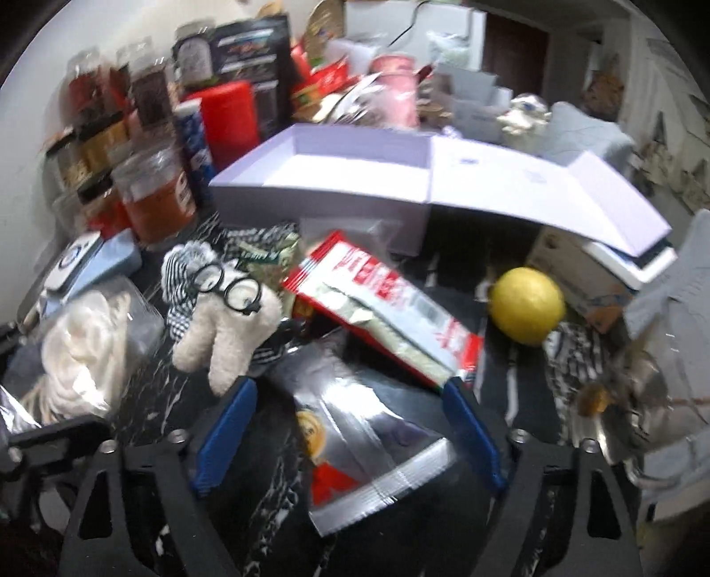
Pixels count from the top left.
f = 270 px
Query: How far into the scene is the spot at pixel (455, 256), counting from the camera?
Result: 10 inches
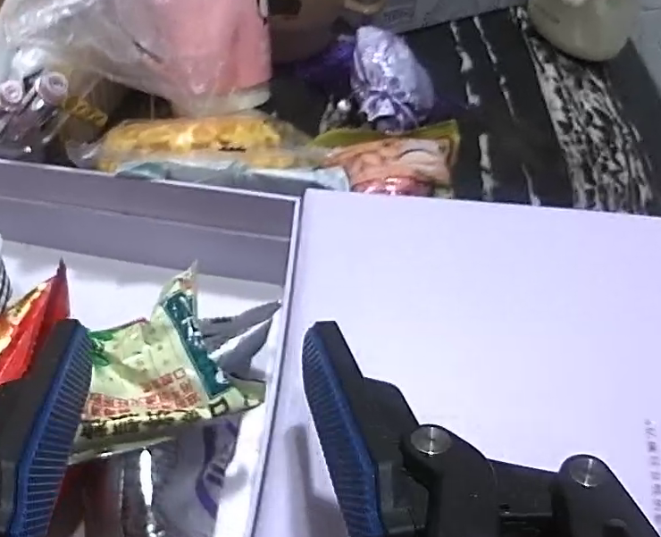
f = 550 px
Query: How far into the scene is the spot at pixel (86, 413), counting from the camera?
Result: 6 inches
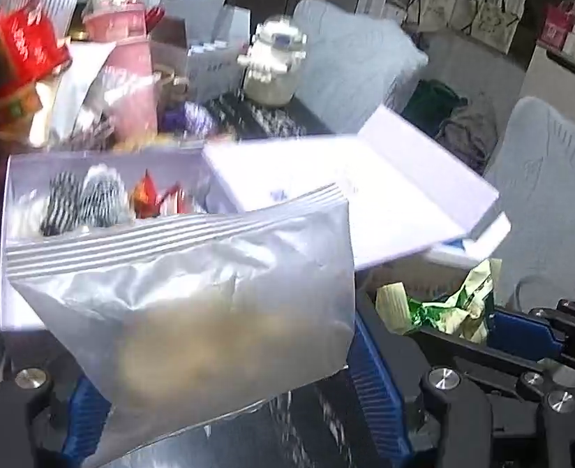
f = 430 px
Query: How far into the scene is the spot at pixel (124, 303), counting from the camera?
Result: 3 inches
